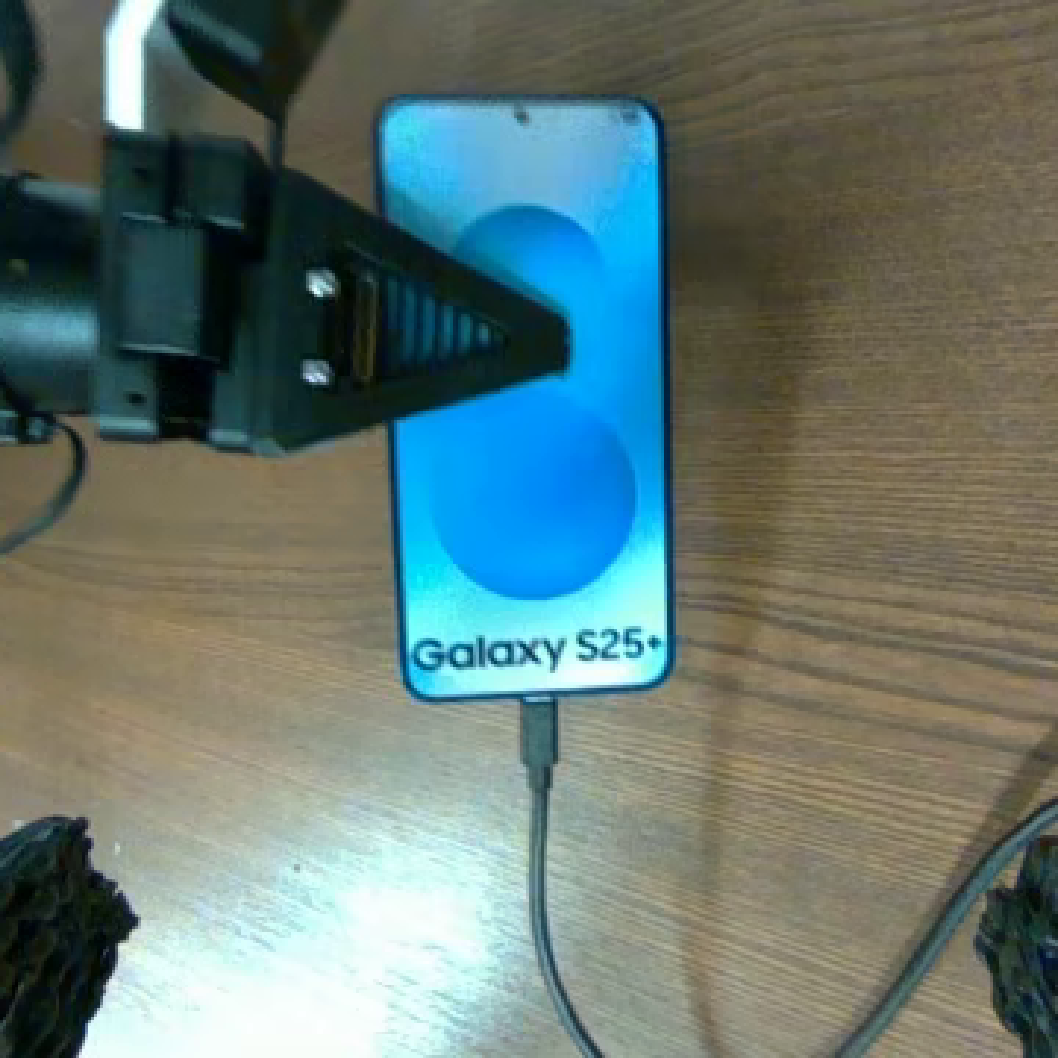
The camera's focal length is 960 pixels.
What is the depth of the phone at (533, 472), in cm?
24.6
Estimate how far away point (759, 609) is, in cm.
27.2
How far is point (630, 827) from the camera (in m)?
0.293
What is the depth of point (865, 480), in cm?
25.5
